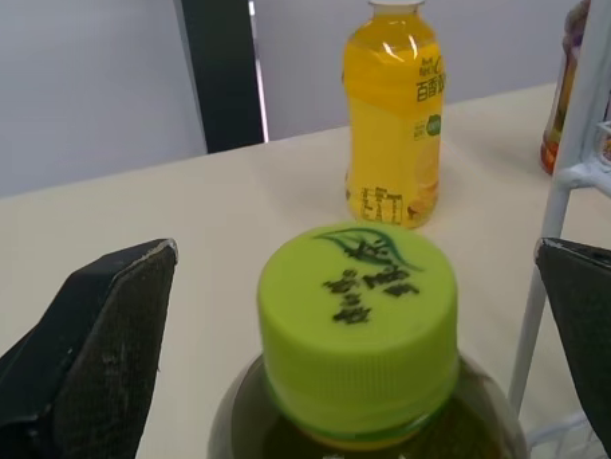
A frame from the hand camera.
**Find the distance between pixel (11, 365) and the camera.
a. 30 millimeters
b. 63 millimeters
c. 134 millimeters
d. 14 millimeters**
b. 63 millimeters

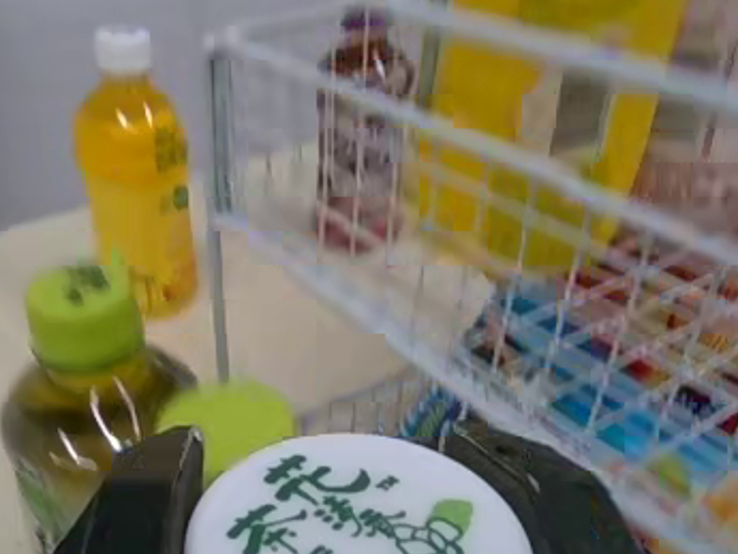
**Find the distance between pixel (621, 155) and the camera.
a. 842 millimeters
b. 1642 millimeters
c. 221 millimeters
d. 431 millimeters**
c. 221 millimeters

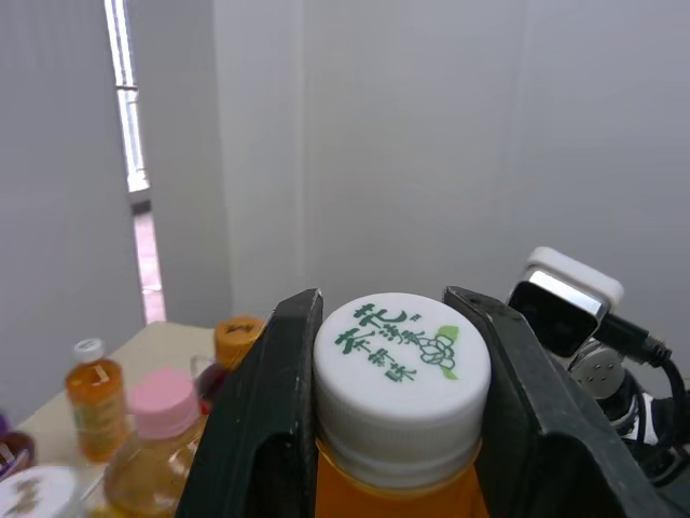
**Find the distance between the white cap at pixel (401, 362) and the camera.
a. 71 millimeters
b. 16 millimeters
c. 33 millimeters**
a. 71 millimeters

